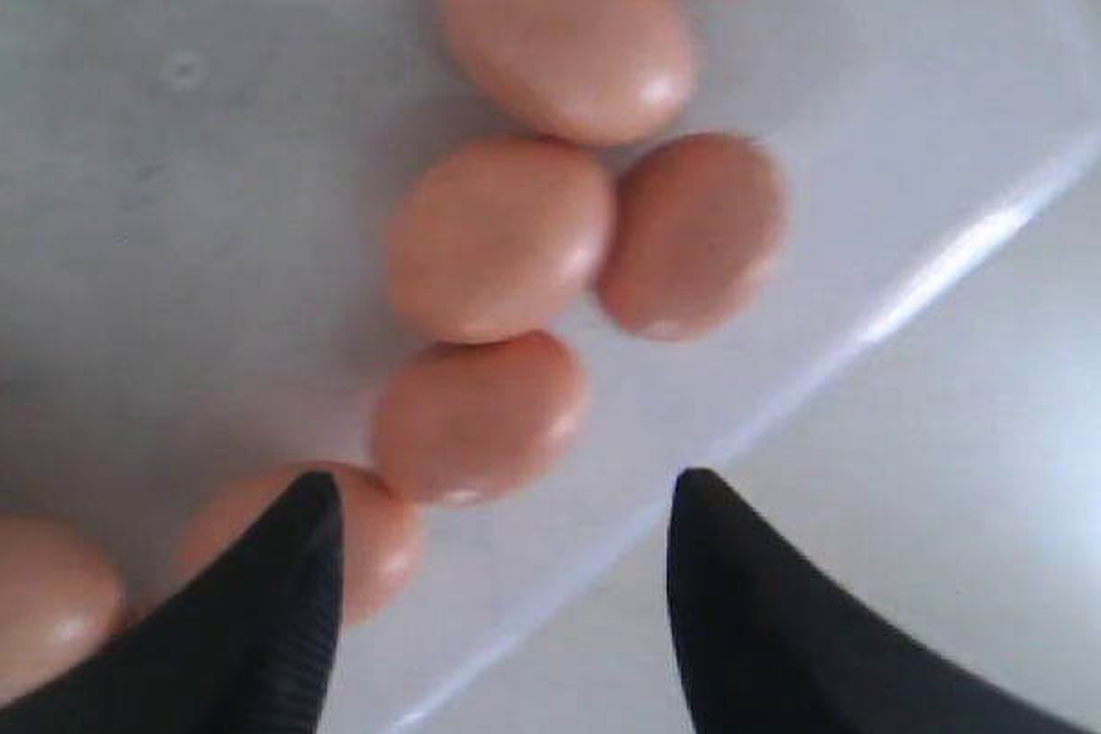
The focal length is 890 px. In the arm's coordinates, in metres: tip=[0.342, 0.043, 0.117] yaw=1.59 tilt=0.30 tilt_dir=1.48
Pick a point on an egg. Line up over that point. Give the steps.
Egg: at (478, 415)
Going straight down, the gripper lands at: (394, 297)
Error right in the image ≈ 0.017 m
Error up in the image ≈ -0.027 m
Image right, in the arm's axes = (cos(yaw), sin(yaw)) = (cos(1.59), sin(1.59)) = (-0.019, 1.000)
Image up, in the arm's axes = (-sin(yaw), cos(yaw)) = (-1.000, -0.019)
Move = error right × image right + error up × image up = 0.017 × (-0.019, 1.000) + (-0.027) × (-1.000, -0.019) = (0.027, 0.018) m
Target = tip + move = (0.342, 0.043) + (0.027, 0.018) = (0.369, 0.061) m
Distance to move = √(0.027² + 0.018²) = 0.032 m
Already lined up (within 0.02 m)? 0.032 ≥ 0.02, so no
